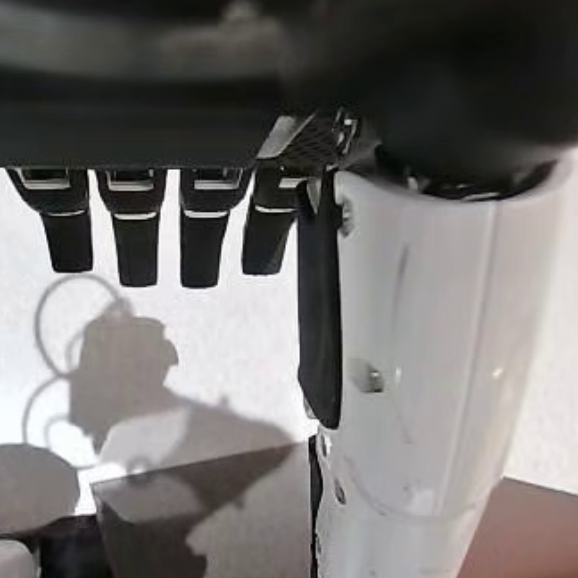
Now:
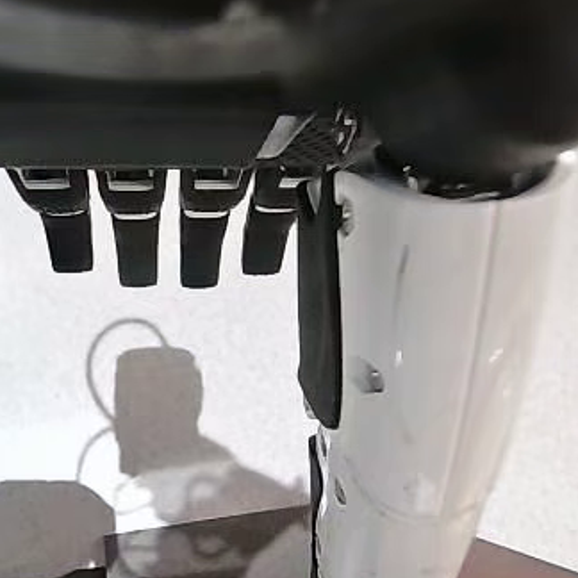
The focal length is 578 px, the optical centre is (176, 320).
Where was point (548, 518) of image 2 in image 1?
[512, 450]
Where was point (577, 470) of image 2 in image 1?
[538, 404]
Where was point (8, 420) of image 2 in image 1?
out of view
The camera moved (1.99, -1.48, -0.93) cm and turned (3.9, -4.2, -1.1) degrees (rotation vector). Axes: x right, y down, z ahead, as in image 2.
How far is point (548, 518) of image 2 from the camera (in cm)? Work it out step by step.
In image 1: (512, 450)
Lens distortion: small
Without the rotation = (512, 450) rotated by (-3.9, 4.2, 1.1) degrees = (575, 507)
Shift in x = 575 - 548 = 27 px
Pixels from centre = 575 - 176 = 399 px
Depth = (focal length * move right - pixels from centre * move ahead) / shift = (578 * 1.99 - 399 * (-0.93)) / 27 = (1150.22 - (-371.07)) / 27 = 1521.29 / 27 = 56.3 cm
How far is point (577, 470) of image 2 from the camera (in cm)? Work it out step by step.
In image 1: (538, 404)
Lens distortion: small
Without the rotation = (538, 404) rotated by (-3.9, 4.2, 1.1) degrees = (603, 458)
Shift in x = 603 - 577 = 26 px
Pixels from centre = 603 - 176 = 427 px
Depth = (focal length * move right - pixels from centre * move ahead) / shift = (578 * 1.99 - 427 * (-0.93)) / 26 = (1150.22 - (-397.11)) / 26 = 1547.33 / 26 = 59.5 cm
